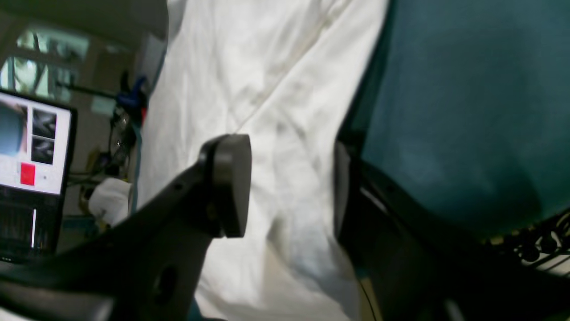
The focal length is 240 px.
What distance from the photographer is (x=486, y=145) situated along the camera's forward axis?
9.2 centimetres

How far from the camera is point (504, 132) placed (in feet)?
0.303

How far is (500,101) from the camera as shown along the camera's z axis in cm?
9.4

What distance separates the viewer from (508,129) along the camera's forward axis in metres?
0.092
